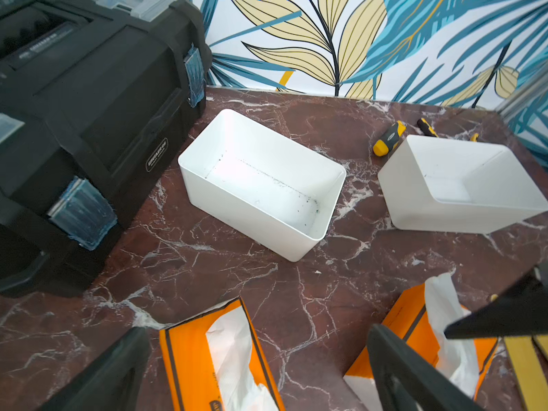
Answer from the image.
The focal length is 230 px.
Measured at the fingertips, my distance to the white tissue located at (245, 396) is 15.3 cm.
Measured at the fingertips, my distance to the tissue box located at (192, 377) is 16.1 cm.
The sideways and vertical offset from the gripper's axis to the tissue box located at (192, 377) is 5.9 cm to the left and 13.8 cm down.
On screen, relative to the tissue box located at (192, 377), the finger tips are higher.
